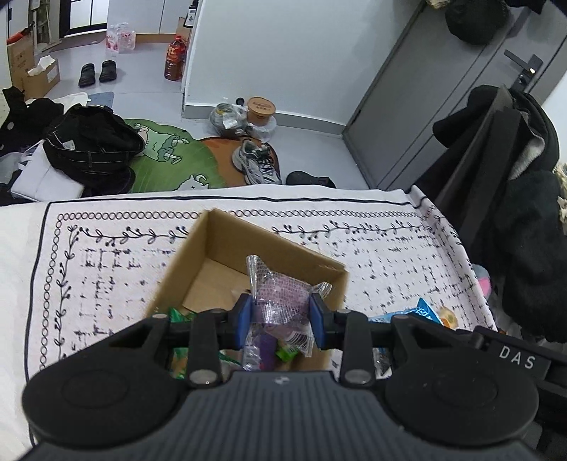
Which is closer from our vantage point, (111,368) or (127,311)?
(111,368)

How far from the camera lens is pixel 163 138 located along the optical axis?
103.4cm

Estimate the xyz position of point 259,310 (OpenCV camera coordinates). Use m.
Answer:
(-0.011, 0.038, 0.133)

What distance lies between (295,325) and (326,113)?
1459mm

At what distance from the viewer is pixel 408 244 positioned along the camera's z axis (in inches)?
17.33

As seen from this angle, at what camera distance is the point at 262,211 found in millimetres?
383

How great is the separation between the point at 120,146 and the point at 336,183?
97.3 cm

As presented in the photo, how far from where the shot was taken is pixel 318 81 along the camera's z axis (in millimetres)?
1167

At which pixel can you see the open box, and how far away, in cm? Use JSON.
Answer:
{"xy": [209, 255], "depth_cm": 31.4}

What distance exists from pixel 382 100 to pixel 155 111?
3.831 ft

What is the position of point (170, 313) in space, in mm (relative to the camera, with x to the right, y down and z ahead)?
(-109, 76, 237)

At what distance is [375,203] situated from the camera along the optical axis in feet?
1.540

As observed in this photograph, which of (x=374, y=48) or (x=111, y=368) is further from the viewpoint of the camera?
(x=374, y=48)

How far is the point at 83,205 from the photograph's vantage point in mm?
295

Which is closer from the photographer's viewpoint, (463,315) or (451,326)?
(451,326)

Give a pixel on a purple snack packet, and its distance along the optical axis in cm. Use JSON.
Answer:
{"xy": [280, 298], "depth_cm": 13.8}

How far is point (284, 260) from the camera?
27.5cm

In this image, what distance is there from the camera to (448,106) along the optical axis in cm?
82.6

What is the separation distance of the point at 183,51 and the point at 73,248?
140.9 centimetres
